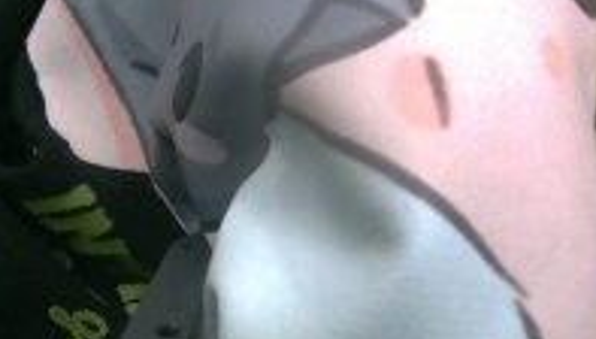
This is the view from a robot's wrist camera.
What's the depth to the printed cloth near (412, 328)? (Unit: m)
about 0.057 metres
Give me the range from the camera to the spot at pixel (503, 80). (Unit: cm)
about 6.2 centimetres
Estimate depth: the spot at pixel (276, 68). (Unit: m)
about 0.067 metres
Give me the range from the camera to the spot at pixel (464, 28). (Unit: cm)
about 6.3 centimetres
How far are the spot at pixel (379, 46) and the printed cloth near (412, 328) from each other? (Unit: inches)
about 1.0 inches
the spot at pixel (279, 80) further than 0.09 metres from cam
no
